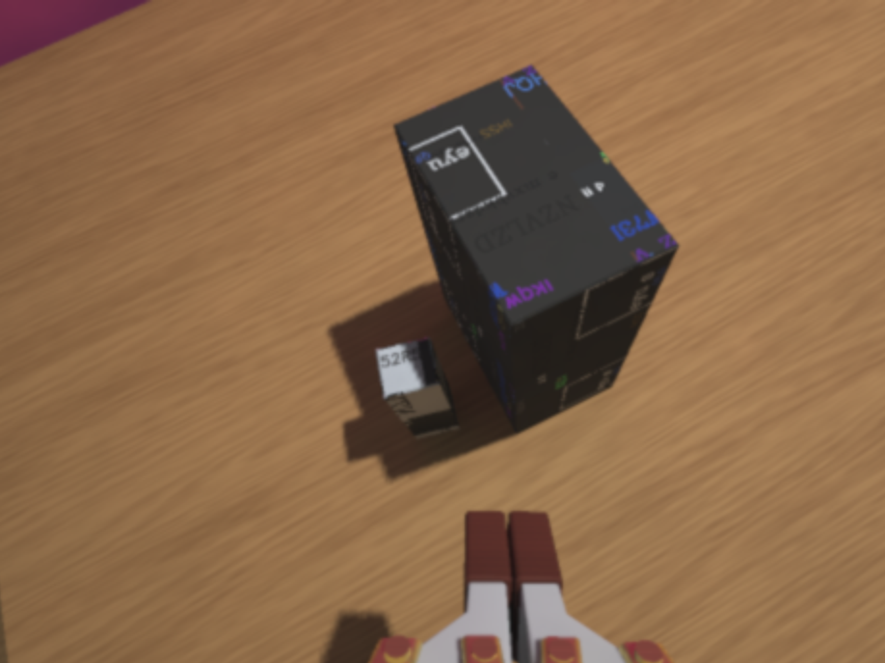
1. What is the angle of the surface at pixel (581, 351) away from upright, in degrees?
~0 deg
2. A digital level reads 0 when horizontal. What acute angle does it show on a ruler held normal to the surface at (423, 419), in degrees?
~0 deg
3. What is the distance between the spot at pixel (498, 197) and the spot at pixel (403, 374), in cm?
~8.9 cm
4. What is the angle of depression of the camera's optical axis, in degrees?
~63 deg
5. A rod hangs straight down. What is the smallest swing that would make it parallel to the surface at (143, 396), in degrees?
~90 deg
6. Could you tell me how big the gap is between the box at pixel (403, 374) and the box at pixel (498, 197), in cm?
~2.2 cm
